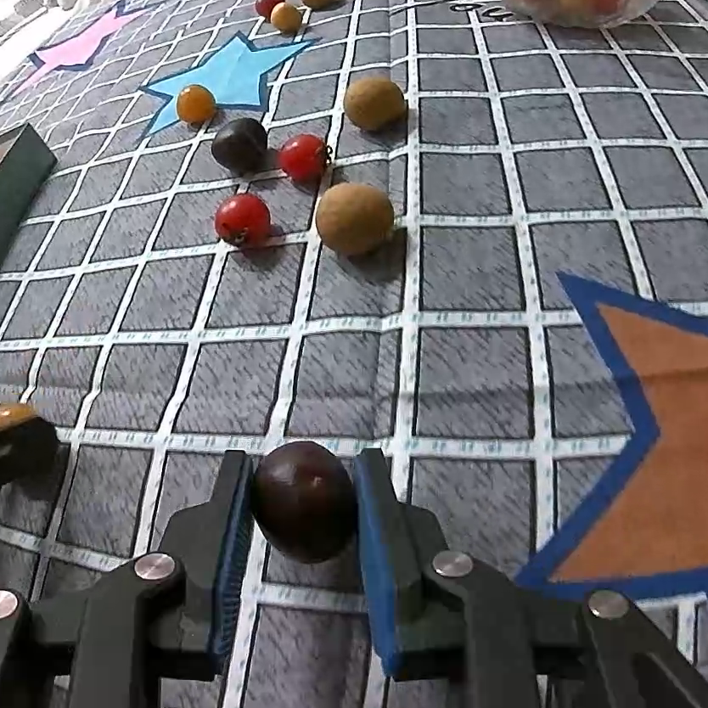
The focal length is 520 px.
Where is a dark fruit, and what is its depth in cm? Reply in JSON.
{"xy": [305, 513], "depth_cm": 10.5}
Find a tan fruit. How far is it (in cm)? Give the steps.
Pixel: (352, 217)
Endpoints: (315, 219), (394, 219)
Size in the image = 394 − 315 = 79 px
Real size ≈ 2.7 cm
Depth = focal length × real size / size in the image = 520 × 2.7 / 79 = 17.8 cm
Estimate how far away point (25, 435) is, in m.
0.160
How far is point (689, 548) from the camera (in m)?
0.098
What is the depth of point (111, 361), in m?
0.193
